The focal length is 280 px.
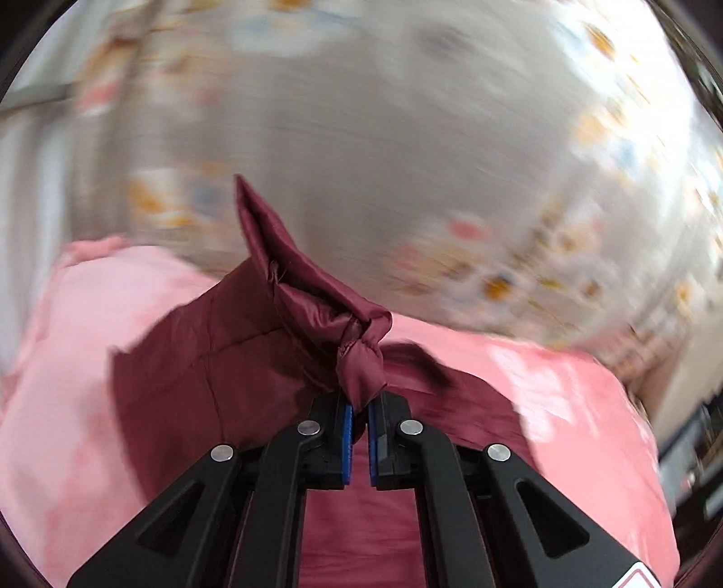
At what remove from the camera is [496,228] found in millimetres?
435

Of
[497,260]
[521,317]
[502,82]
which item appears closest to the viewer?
[502,82]

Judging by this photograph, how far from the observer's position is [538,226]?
0.434 meters

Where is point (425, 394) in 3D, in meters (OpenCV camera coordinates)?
(0.106, 0.152, 0.444)

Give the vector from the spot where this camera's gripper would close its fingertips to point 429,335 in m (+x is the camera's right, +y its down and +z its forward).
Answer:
(0.143, 0.034, 0.454)

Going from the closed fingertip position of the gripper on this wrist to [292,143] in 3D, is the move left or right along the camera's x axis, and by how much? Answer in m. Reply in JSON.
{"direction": "left", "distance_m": 0.099}

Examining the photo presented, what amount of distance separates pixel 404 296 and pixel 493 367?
26.5 centimetres

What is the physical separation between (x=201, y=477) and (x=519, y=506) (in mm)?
80

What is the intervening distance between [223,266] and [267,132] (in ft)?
0.953

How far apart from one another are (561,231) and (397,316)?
393 mm

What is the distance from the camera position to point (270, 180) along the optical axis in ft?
1.256

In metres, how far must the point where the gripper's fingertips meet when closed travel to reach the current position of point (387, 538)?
0.259

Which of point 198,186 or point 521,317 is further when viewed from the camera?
point 521,317

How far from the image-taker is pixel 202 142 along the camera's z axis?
33.2 cm

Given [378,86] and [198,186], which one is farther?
[198,186]

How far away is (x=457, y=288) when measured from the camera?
542 millimetres

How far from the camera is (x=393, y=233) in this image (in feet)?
1.451

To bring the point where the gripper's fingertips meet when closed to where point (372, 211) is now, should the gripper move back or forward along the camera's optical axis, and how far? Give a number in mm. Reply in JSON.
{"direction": "forward", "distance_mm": 285}

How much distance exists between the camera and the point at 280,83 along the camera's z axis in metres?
0.281

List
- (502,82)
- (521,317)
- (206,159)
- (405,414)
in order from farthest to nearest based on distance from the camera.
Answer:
(521,317) > (206,159) > (502,82) > (405,414)

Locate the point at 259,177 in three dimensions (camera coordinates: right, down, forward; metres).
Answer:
(-0.157, -0.192, 0.380)

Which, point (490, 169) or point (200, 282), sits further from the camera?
point (200, 282)

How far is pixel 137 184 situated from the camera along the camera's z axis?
0.359 m

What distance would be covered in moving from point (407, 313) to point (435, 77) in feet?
1.496

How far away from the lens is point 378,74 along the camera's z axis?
0.902 feet

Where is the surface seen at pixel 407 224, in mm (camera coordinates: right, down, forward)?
(71, -125, 429)

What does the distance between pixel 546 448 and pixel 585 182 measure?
517 millimetres
